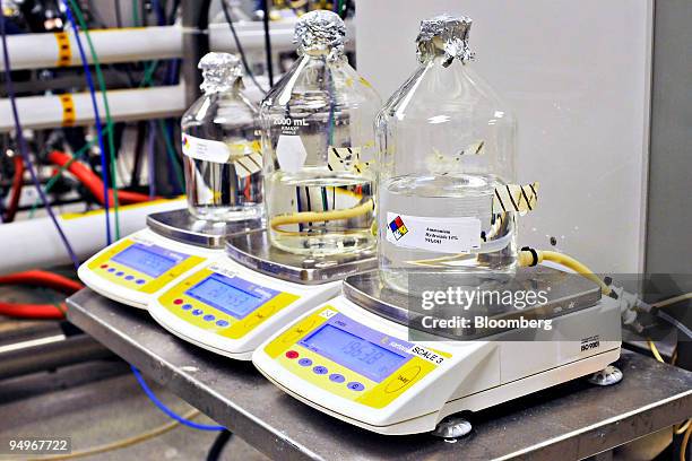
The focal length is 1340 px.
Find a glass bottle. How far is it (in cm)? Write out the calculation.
Position in the image: (443, 166)
Edges: (443, 272), (446, 15)
Size in pixels = √((446 − 443)² + (272 − 15)²) = 257 px
True size ≈ 25.5 cm
Distance from the camera = focal length × true size ÷ size in pixels = 1340 × 25.5 ÷ 257 = 133.0 cm
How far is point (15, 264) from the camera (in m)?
1.96
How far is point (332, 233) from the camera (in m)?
1.43
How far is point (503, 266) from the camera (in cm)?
129.4
